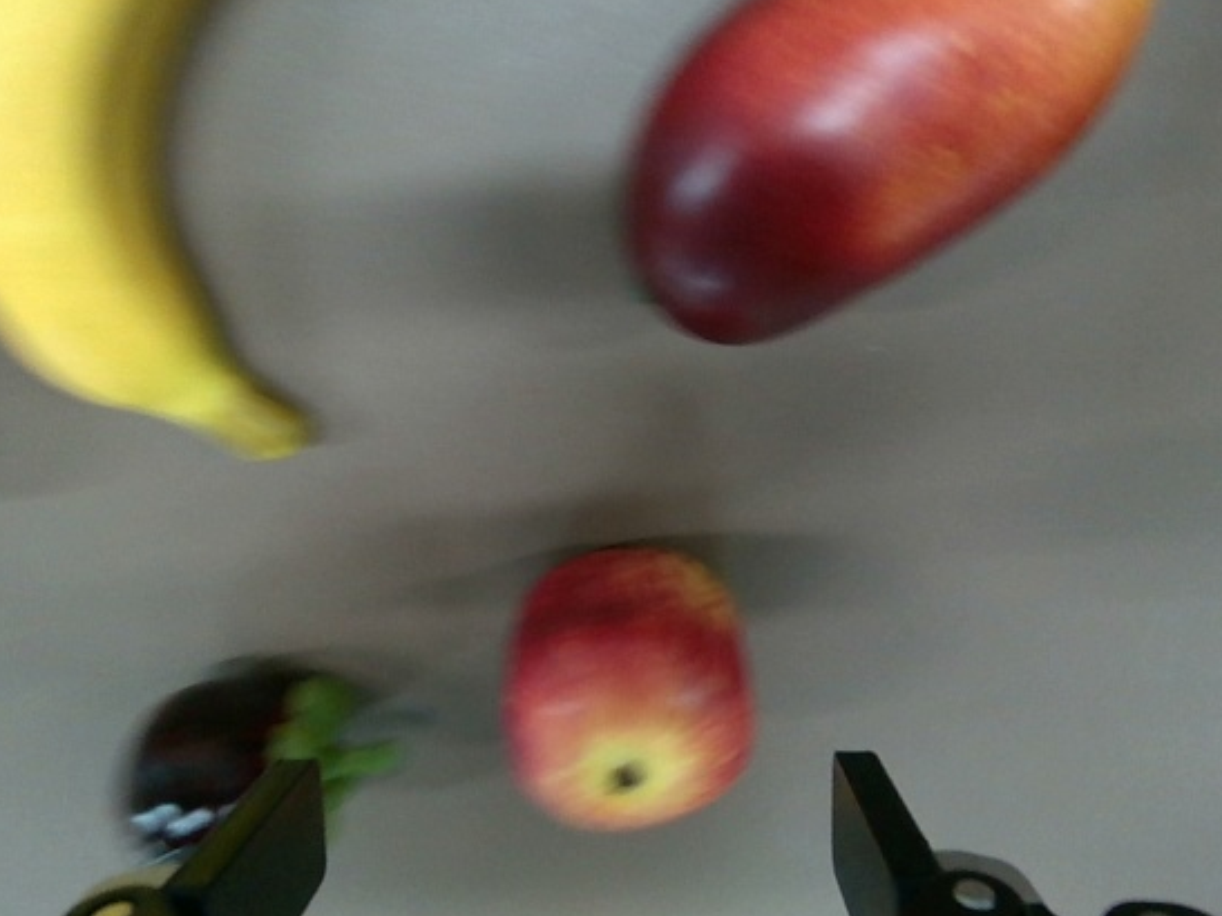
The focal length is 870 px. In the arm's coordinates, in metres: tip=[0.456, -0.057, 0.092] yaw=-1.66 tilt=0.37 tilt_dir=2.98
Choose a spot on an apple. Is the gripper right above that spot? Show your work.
Apple: pixel (624, 682)
Going straight down, the gripper lands at: (609, 512)
Error right in the image ≈ 0.006 m
Error up in the image ≈ -0.015 m
Image right, in the arm's axes = (cos(yaw), sin(yaw)) = (cos(-1.66), sin(-1.66)) = (-0.089, -0.996)
Image up, in the arm's axes = (-sin(yaw), cos(yaw)) = (0.996, -0.089)
Move = error right × image right + error up × image up = 0.006 × (-0.089, -0.996) + (-0.015) × (0.996, -0.089) = (-0.015, -0.005) m
Target = tip + move = (0.456, -0.057) + (-0.015, -0.005) = (0.441, -0.062) m
Distance to move = √((-0.015)² + (-0.005)²) = 0.016 m
Lined up (within 0.02 m)? 0.016 < 0.02, so yes
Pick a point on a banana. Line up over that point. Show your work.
Banana: pixel (48, 170)
Going straight down, the gripper lands at: (609, 512)
Error right in the image ≈ -0.114 m
Error up in the image ≈ 0.103 m
Image right, in the arm's axes = (cos(yaw), sin(yaw)) = (cos(-1.66), sin(-1.66)) = (-0.089, -0.996)
Image up, in the arm's axes = (-sin(yaw), cos(yaw)) = (0.996, -0.089)
Move = error right × image right + error up × image up = -0.114 × (-0.089, -0.996) + 0.103 × (0.996, -0.089) = (0.113, 0.104) m
Target = tip + move = (0.456, -0.057) + (0.113, 0.104) = (0.569, 0.047) m
Distance to move = √(0.113² + 0.104²) = 0.154 m
Already lined up (within 0.02 m)? 0.154 ≥ 0.02, so no
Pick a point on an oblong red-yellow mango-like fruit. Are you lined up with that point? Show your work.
Oblong red-yellow mango-like fruit: pixel (901, 101)
Going straight down, the gripper lands at: (609, 512)
Error right in the image ≈ 0.056 m
Error up in the image ≈ 0.116 m
Image right, in the arm's axes = (cos(yaw), sin(yaw)) = (cos(-1.66), sin(-1.66)) = (-0.089, -0.996)
Image up, in the arm's axes = (-sin(yaw), cos(yaw)) = (0.996, -0.089)
Move = error right × image right + error up × image up = 0.056 × (-0.089, -0.996) + 0.116 × (0.996, -0.089) = (0.111, -0.066) m
Target = tip + move = (0.456, -0.057) + (0.111, -0.066) = (0.567, -0.123) m
Distance to move = √(0.111² + (-0.066)²) = 0.129 m
Lined up (within 0.02 m)? 0.129 ≥ 0.02, so no
